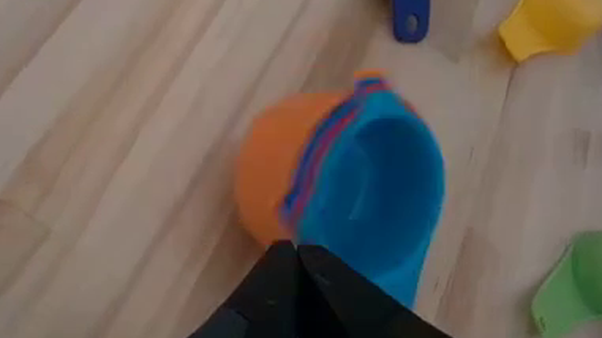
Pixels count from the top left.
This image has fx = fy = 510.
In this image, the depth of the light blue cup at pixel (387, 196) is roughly 22.6 centimetres.
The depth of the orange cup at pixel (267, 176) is 21.0 centimetres.
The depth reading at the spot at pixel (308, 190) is 19.1 centimetres.
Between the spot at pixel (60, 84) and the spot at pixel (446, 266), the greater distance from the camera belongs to the spot at pixel (446, 266).
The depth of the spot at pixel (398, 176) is 22.7 centimetres.
